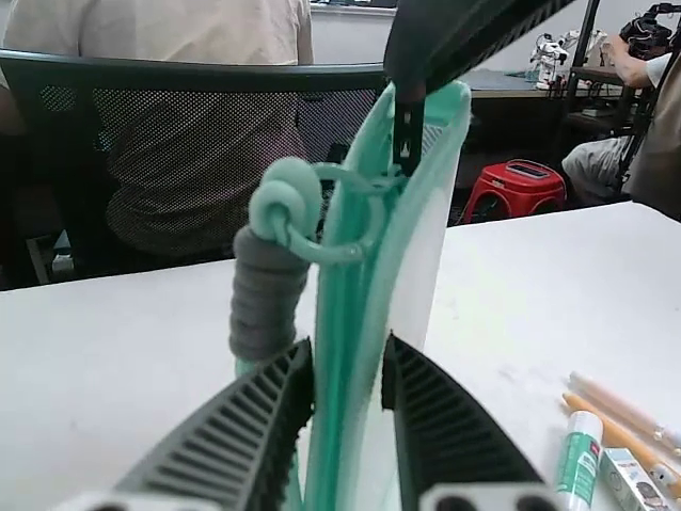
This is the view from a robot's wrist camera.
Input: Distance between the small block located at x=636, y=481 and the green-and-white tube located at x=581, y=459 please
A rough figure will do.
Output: Roughly 29 millimetres.
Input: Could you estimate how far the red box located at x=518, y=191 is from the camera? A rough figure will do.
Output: Roughly 1491 millimetres.
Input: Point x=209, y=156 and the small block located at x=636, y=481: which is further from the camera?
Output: Point x=209, y=156.
